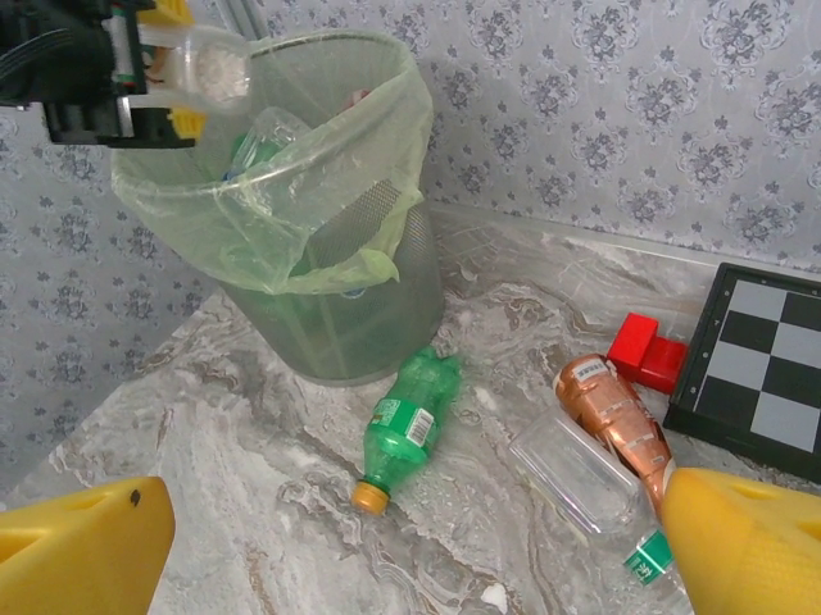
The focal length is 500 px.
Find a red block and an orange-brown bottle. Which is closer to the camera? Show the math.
Red block: pixel (648, 359), depth ≈ 46.8 cm
Orange-brown bottle: pixel (599, 400), depth ≈ 41.1 cm
Compare the depths: 41.1 < 46.8
Closer: orange-brown bottle
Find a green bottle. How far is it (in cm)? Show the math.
Position in the image: (403, 429)
Edges: (367, 510), (437, 354)
Size in the image = sqrt((437 - 367)^2 + (510 - 354)^2) = 171 px
Real size ≈ 15.9 cm
Depth = focal length * real size / size in the image = 500 * 15.9 / 171 = 46.5 cm
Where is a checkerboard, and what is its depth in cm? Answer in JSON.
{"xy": [748, 387], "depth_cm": 40.9}
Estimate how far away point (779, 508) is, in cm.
7.2
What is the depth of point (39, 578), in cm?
6.3
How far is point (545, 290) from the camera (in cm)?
58.4
